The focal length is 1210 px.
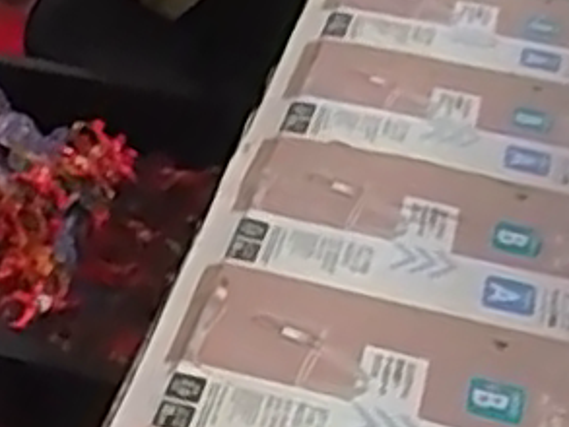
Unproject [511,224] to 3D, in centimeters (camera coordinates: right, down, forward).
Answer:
(9.6, 0.4, 52.8)

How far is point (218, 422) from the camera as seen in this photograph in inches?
16.78

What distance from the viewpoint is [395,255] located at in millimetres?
508

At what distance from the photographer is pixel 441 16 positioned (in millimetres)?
676

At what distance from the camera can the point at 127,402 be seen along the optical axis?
0.432m

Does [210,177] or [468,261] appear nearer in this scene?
[468,261]

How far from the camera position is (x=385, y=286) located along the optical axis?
0.492 metres

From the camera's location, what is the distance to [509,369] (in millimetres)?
462

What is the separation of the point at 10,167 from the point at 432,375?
47.1 cm

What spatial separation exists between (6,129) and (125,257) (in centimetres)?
14.5

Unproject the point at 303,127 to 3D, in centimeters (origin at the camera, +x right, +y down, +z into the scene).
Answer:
(0.9, -4.1, 57.8)

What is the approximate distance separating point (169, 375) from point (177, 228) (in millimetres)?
411

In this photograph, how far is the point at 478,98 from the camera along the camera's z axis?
1.990ft

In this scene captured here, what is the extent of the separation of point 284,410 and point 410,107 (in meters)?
0.218

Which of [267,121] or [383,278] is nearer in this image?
[383,278]

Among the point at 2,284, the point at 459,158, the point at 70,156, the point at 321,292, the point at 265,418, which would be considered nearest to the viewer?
the point at 265,418

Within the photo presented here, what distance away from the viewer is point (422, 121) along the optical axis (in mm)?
588

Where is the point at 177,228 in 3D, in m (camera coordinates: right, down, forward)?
(-0.075, 0.010, 0.847)

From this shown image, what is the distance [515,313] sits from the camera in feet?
1.602

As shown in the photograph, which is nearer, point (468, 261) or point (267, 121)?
point (468, 261)

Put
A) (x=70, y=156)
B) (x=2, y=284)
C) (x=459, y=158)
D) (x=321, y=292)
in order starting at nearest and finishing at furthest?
(x=321, y=292) < (x=459, y=158) < (x=2, y=284) < (x=70, y=156)

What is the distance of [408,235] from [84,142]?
0.438 meters

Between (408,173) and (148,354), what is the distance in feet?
0.540
